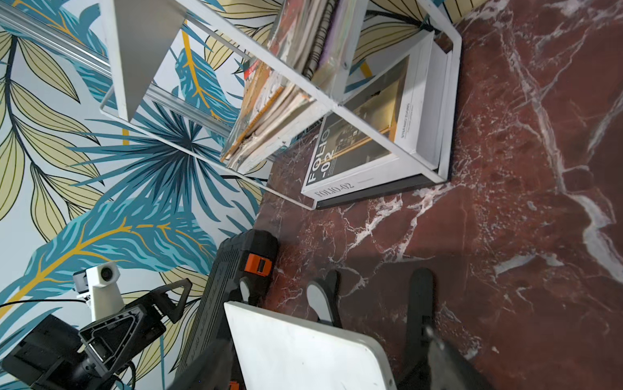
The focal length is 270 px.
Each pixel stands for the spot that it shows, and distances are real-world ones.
distance from the spot at <532, 184> to the spot at <150, 190>: 88.2cm
distance from the spot at <275, 14> to the spot at <529, 112>: 46.5cm
distance from the spot at <214, 13> to the spot at <195, 242>: 76.5cm
viewer distance to the spot at <195, 242>: 85.1cm
